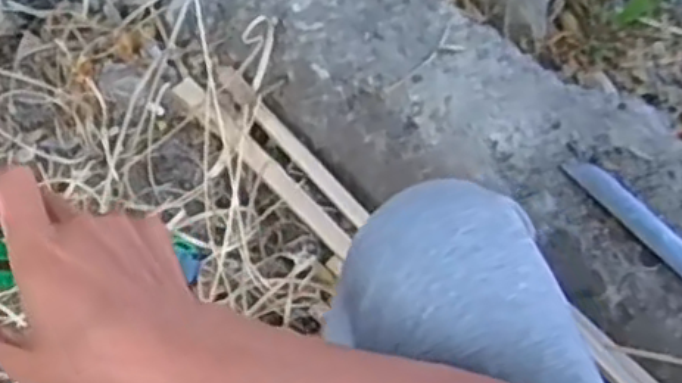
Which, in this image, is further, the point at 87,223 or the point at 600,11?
the point at 600,11

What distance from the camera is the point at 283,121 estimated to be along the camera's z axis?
3.131 feet

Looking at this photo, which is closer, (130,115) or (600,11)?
(130,115)

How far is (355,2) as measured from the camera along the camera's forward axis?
3.159 feet

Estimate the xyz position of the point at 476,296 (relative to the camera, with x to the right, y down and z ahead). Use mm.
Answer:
(70, 55, 472)

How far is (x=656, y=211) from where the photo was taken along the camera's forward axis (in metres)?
0.891

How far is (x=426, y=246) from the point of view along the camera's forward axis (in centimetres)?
47.4

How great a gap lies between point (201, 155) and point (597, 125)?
1.317 ft

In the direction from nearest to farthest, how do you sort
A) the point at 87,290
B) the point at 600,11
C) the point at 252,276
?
1. the point at 87,290
2. the point at 252,276
3. the point at 600,11

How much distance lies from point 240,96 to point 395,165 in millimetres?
178

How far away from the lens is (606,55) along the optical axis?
126.4 cm

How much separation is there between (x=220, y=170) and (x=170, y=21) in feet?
0.667

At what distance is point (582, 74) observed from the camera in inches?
48.51

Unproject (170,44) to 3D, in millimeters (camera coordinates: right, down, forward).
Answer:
(-187, -159, 972)

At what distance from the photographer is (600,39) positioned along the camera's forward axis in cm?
127.7

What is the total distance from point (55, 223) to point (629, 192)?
623 mm

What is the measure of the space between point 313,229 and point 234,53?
0.208 metres

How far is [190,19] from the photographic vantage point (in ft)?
3.205

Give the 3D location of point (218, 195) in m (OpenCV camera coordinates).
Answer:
(-0.126, 0.004, 0.910)

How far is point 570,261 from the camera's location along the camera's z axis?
0.883 meters

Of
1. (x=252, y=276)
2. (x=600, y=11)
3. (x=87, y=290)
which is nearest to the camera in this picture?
(x=87, y=290)

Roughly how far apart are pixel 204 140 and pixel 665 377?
1.648 ft
